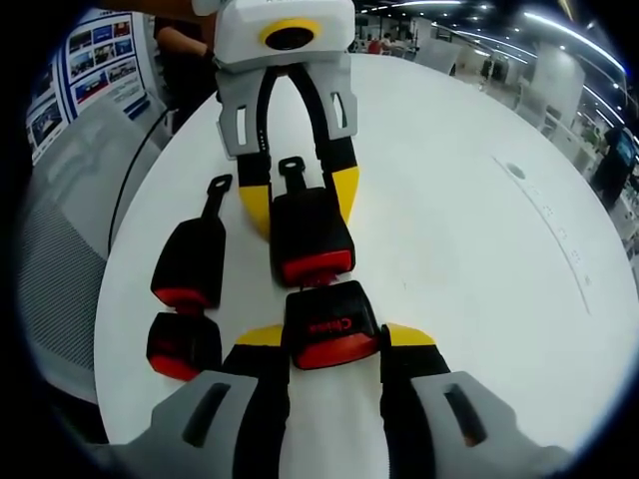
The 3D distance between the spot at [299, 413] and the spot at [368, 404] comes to 0.04 metres.
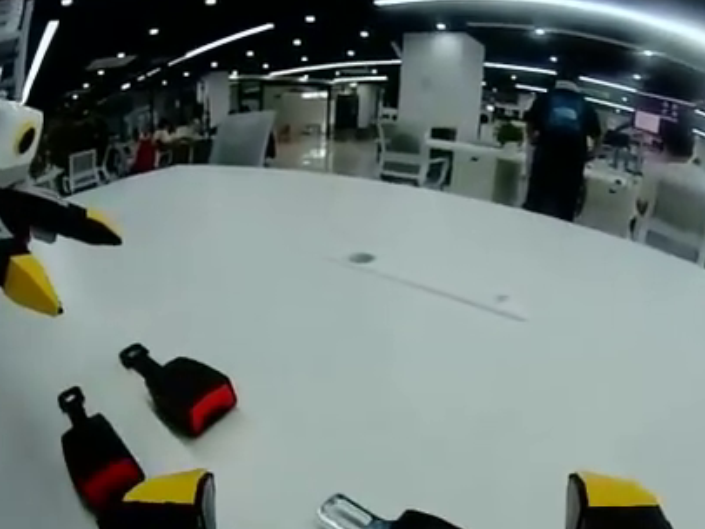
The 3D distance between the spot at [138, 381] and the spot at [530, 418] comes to 0.34 metres.
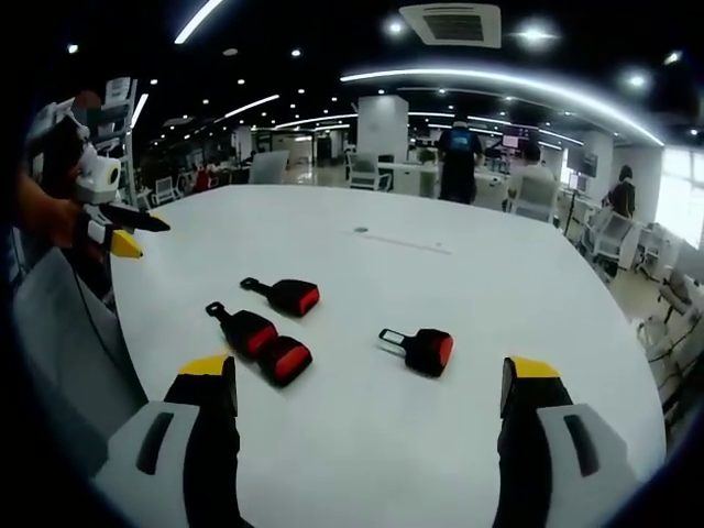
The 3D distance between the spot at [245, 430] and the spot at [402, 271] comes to 0.38 metres.
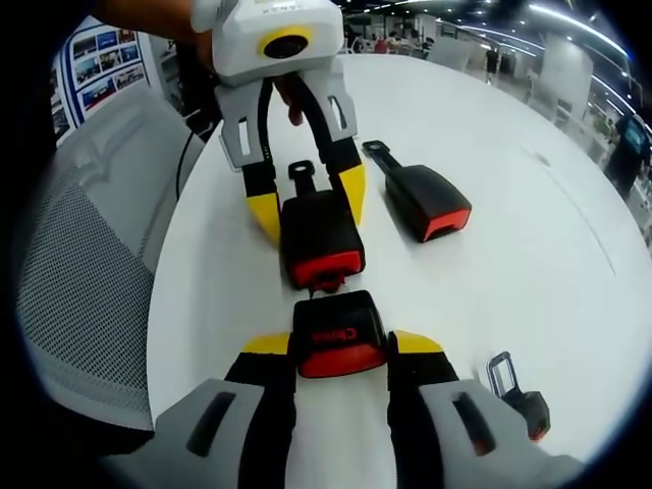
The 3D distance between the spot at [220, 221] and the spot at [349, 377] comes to 0.18 metres.
